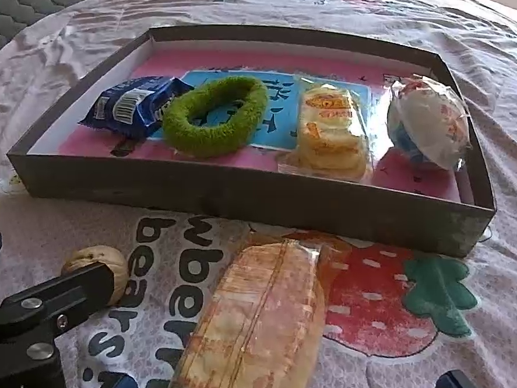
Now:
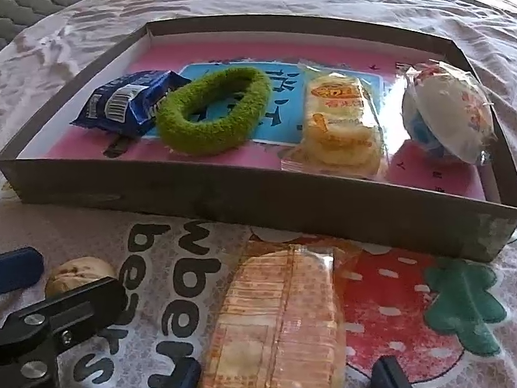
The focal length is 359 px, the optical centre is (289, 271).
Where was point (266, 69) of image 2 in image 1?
[263, 78]
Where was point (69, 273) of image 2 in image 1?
[85, 259]
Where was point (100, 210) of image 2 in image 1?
[109, 204]
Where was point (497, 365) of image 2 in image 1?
[468, 345]
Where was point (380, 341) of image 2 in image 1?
[364, 320]
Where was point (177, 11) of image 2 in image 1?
[178, 17]
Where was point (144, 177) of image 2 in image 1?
[154, 175]
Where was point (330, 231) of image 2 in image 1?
[320, 227]
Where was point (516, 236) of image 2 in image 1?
[488, 234]
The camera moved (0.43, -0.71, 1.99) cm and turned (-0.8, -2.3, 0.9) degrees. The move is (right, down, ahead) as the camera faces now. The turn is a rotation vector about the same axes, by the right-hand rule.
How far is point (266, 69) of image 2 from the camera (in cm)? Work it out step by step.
Same point in image 1: (263, 78)
Lens distortion: too large to triangulate
Depth by eye ≈ 25.5 cm
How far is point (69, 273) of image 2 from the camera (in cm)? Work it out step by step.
Same point in image 1: (85, 259)
Lens distortion: too large to triangulate
Depth by eye ≈ 13.1 cm
